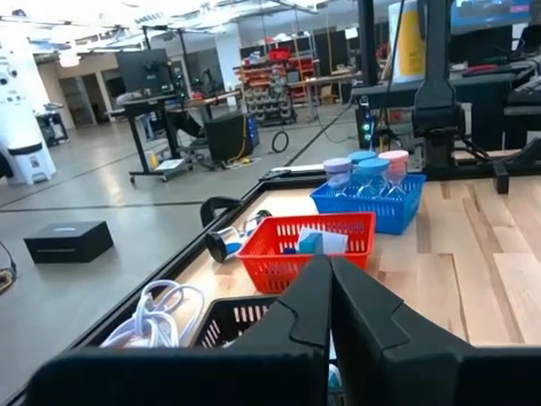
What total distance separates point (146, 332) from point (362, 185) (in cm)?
35.6

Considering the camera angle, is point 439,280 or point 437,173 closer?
point 439,280

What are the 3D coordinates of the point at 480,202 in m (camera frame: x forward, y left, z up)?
(0.544, -0.321, 0.001)

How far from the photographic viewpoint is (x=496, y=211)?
0.507 m

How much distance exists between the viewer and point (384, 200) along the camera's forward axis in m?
0.503

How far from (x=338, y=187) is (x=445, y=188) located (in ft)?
0.653

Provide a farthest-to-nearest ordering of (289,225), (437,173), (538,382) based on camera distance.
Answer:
(437,173), (289,225), (538,382)

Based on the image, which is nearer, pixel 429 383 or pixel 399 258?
pixel 429 383

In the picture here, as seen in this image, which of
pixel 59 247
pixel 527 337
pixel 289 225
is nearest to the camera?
pixel 527 337

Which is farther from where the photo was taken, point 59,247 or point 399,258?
point 59,247

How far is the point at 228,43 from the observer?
442.9cm

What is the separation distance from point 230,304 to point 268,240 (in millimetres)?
167

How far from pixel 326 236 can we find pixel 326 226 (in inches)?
1.13

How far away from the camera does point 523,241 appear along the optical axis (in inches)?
16.67

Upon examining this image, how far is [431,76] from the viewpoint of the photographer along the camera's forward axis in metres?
0.638

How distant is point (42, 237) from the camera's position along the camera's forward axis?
2509mm

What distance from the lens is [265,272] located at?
430mm

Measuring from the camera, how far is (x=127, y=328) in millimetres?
387

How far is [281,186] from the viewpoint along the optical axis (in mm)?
788

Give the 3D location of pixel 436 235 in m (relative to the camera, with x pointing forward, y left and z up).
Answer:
(0.479, -0.221, -0.044)

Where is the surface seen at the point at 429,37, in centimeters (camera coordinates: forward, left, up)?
(63.0, -27.8, 29.0)

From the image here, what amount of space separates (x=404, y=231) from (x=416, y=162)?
267 mm

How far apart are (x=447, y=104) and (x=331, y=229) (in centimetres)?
33.8
